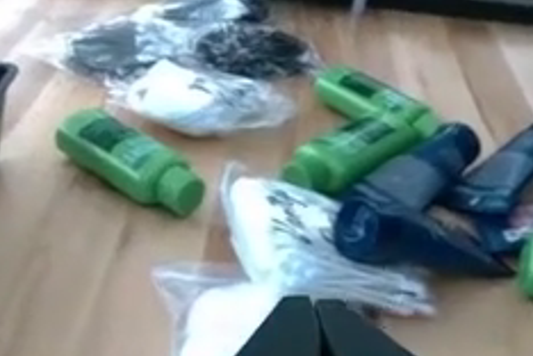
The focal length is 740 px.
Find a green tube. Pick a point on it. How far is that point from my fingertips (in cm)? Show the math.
Where the fingertips would meet: at (310, 344), depth ≈ 11.0 cm
Green tube: at (137, 165), depth ≈ 40.9 cm
Ahead = object depth - fingertip depth = 40.9 - 11.0 = 29.9 cm
Right of the fingertips ≈ -6.8 cm
Down from the fingertips ≈ -4.6 cm
Distance = √(ahead² + right² + down²) = √(29.9² + (-6.8)² + (-4.6)²) = 31.0 cm
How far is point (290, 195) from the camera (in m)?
0.38
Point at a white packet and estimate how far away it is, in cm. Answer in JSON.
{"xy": [203, 103], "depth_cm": 48.5}
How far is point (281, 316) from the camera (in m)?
0.10
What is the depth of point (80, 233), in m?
0.39
